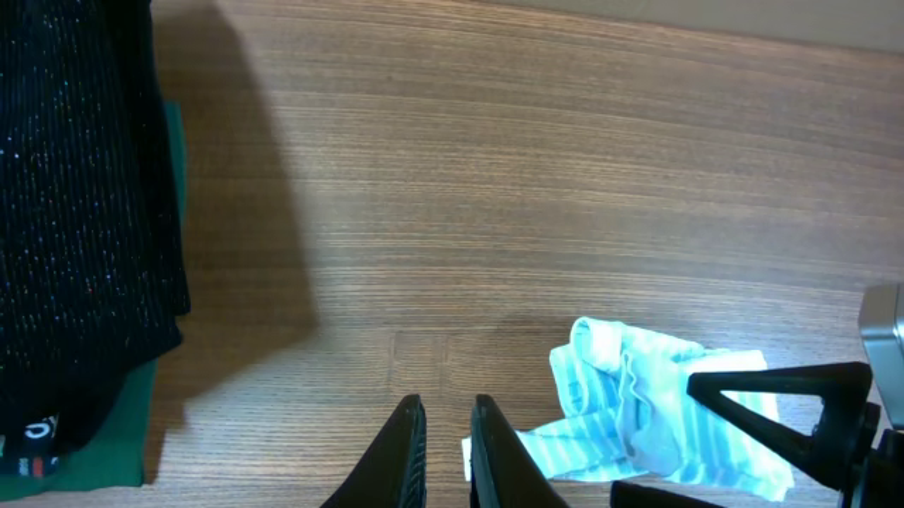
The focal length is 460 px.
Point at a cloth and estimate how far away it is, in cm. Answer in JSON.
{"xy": [636, 431], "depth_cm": 27.1}
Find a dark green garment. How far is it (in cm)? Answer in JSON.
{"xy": [105, 464], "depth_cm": 27.0}
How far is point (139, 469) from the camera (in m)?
0.276
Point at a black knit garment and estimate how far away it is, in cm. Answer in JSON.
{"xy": [92, 273], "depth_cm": 18.8}
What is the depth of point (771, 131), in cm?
40.1
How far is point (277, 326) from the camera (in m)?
0.316
